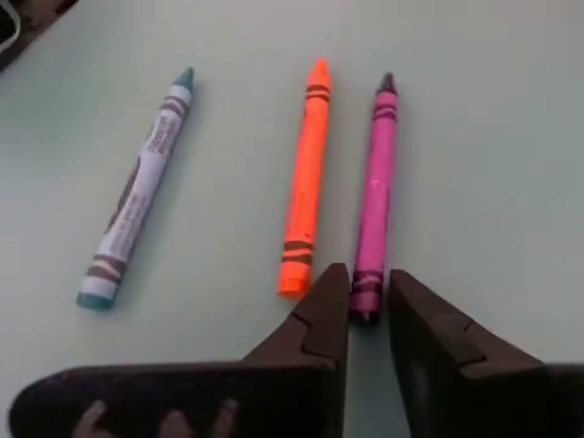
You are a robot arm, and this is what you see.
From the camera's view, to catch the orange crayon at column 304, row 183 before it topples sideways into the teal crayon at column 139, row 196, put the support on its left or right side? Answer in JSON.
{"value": "left"}

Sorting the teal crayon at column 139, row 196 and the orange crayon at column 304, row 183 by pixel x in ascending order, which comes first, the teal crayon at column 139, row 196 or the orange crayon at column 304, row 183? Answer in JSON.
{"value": "the teal crayon"}

